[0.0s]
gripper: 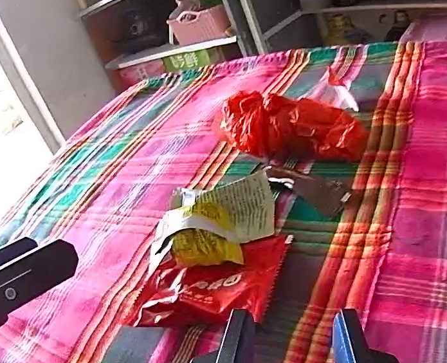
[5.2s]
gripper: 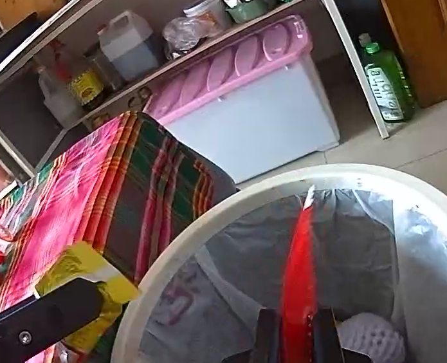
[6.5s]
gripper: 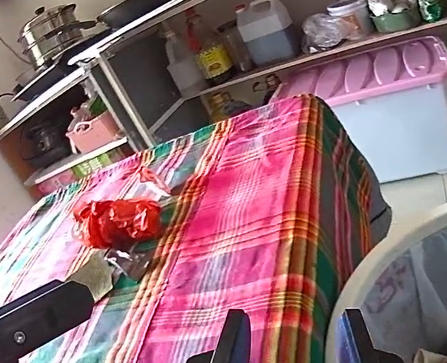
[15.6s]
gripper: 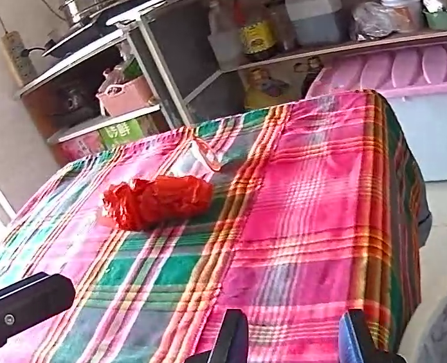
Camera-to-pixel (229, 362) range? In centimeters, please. 9.4
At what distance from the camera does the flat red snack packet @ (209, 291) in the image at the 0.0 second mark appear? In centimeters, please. 21.6
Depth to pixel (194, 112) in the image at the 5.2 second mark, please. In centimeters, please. 103.4
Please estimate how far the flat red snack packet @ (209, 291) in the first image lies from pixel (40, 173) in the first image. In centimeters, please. 41.3
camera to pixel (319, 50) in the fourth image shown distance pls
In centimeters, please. 118.5
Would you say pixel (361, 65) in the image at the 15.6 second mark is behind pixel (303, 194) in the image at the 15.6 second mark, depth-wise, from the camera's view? yes
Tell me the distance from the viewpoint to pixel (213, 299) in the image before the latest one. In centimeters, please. 27.0
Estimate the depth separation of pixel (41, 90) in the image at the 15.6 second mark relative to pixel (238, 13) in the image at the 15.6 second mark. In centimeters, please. 29.7
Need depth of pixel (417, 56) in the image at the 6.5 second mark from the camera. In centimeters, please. 98.0
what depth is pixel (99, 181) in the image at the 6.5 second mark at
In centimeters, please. 65.2
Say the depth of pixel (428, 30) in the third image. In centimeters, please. 106.5
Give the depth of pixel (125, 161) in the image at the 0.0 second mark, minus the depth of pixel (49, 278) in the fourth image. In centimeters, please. 24.9
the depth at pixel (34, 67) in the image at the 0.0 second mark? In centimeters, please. 134.1
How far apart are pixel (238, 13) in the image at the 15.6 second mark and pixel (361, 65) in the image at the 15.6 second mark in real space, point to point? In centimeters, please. 43.4
